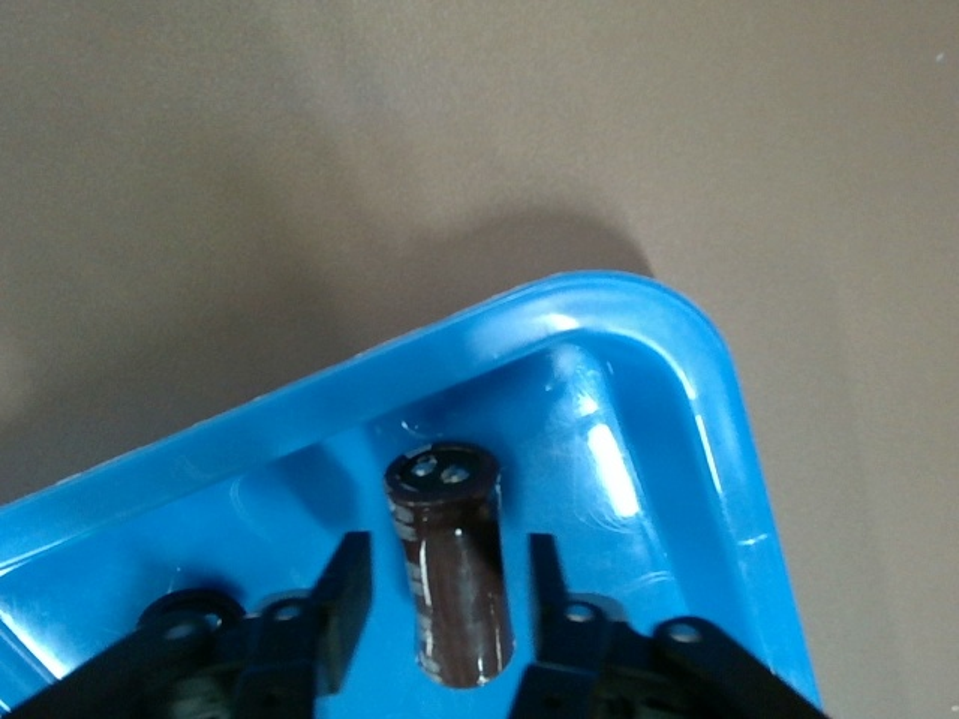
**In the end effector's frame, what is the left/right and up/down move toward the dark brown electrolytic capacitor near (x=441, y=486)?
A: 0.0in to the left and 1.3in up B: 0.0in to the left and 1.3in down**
A

